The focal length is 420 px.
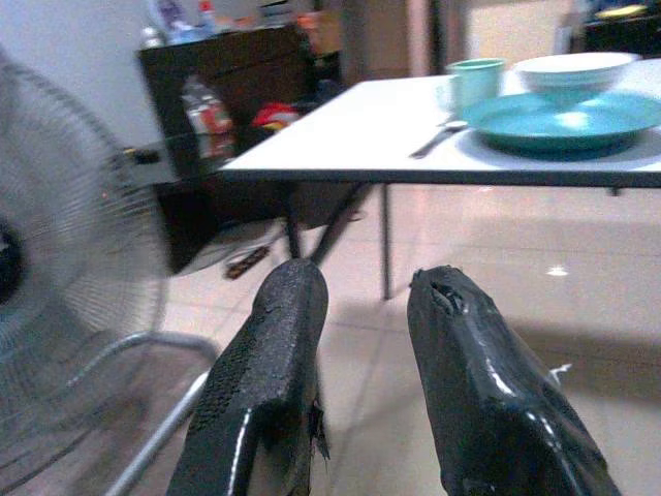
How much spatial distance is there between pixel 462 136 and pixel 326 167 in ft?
0.604

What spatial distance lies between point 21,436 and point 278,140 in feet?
1.684

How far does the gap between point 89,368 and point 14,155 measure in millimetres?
281

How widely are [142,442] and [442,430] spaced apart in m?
0.601

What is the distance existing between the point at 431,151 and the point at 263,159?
22.8cm

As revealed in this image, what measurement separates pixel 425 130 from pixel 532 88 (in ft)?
0.518

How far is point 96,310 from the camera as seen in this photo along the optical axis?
52.7 cm

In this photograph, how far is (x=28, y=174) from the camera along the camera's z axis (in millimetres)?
447

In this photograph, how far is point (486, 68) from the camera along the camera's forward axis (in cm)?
59.3

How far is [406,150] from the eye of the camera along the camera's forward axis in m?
0.545

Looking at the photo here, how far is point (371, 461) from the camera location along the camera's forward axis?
87.8cm

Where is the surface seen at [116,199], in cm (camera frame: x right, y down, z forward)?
(-27.4, -6.1, 52.6)

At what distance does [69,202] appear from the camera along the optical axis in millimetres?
481

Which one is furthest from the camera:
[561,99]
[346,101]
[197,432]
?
[346,101]

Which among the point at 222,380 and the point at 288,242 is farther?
the point at 288,242

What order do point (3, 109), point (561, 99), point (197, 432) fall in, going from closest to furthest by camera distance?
1. point (197, 432)
2. point (3, 109)
3. point (561, 99)

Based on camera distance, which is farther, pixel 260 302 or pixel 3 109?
pixel 3 109

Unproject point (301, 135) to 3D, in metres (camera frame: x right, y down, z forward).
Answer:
(-0.052, -0.181, 0.675)

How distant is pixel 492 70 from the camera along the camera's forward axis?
59.4 cm

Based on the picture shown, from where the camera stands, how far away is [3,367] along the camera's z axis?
1.471 feet

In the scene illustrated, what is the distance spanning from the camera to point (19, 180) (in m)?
0.440

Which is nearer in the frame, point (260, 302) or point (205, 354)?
point (260, 302)

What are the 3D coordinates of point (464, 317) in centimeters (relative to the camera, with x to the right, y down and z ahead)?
(2.2, 1.2, 7.2)
